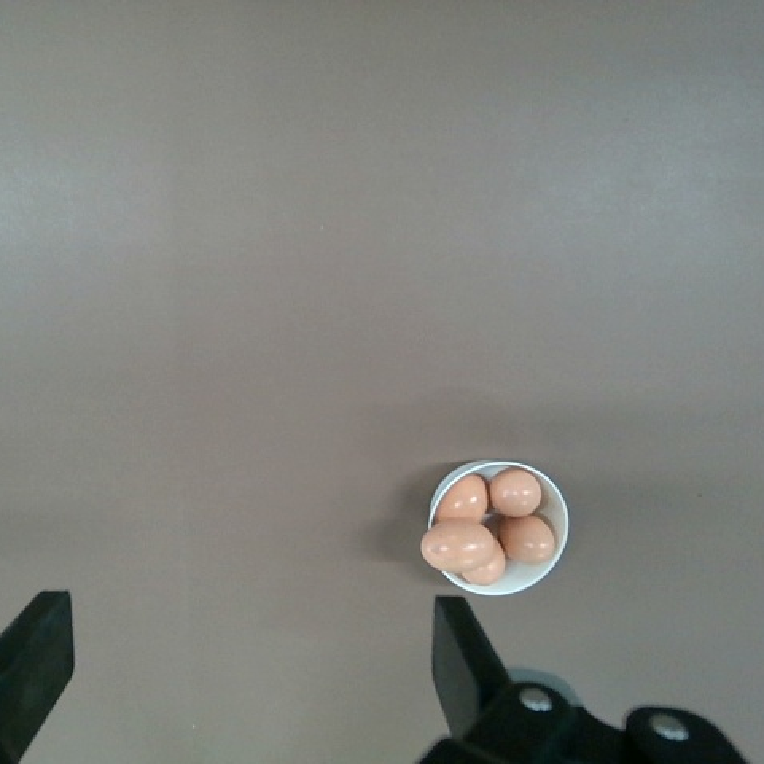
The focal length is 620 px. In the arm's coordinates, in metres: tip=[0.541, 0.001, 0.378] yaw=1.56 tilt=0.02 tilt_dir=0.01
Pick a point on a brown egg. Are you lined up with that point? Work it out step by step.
Brown egg: pixel (514, 492)
Spot straight below the gripper: (281, 394)
Gap right in the picture ≈ 0.192 m
Gap up in the picture ≈ -0.079 m
Picture right, in the arm's axes = (cos(yaw), sin(yaw)) = (cos(1.56), sin(1.56)) = (0.011, 1.000)
Picture up, in the arm's axes = (-sin(yaw), cos(yaw)) = (-1.000, 0.011)
Move = gap right * picture right + gap up * picture up = 0.192 * (0.011, 1.000) + (-0.079) * (-1.000, 0.011) = (0.081, 0.191) m
New position = tip + move = (0.541, 0.001) + (0.081, 0.191) = (0.622, 0.192) m
Distance to move = sqrt(0.081^2 + 0.191^2) = 0.207 m
Lined up (within 0.02 m)? 0.207 >= 0.02, so no
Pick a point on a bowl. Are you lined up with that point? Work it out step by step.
Bowl: pixel (522, 576)
Spot straight below the gripper: (281, 394)
Gap right in the picture ≈ 0.205 m
Gap up in the picture ≈ -0.157 m
Picture right, in the arm's axes = (cos(yaw), sin(yaw)) = (cos(1.56), sin(1.56)) = (0.011, 1.000)
Picture up, in the arm's axes = (-sin(yaw), cos(yaw)) = (-1.000, 0.011)
Move = gap right * picture right + gap up * picture up = 0.205 * (0.011, 1.000) + (-0.157) * (-1.000, 0.011) = (0.159, 0.203) m
New position = tip + move = (0.541, 0.001) + (0.159, 0.203) = (0.700, 0.204) m
Distance to move = sqrt(0.159^2 + 0.203^2) = 0.258 m
Lined up (within 0.02 m)? 0.258 >= 0.02, so no
